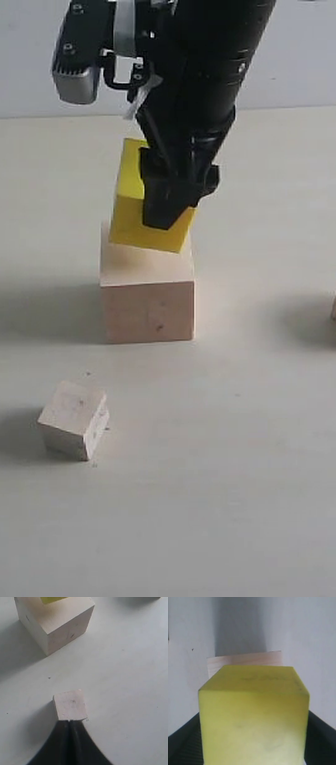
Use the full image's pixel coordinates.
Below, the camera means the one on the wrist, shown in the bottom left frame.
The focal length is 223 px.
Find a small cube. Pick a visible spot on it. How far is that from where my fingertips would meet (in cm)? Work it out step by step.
Where the fingertips would meet: pixel (71, 737), depth ~ 12.0 cm
Small cube: pixel (70, 705), depth ~ 29.8 cm
Ahead = object depth - fingertip depth = 29.8 - 12.0 = 17.8 cm
Right of the fingertips ~ 0.1 cm
Down from the fingertips ~ 0.6 cm
Straight-line distance = sqrt(ahead**2 + right**2 + down**2) = sqrt(17.8**2 + 0.1**2 + 0.6**2) = 17.8 cm
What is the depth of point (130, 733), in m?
0.333
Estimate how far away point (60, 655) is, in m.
0.359
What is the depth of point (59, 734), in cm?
9.8
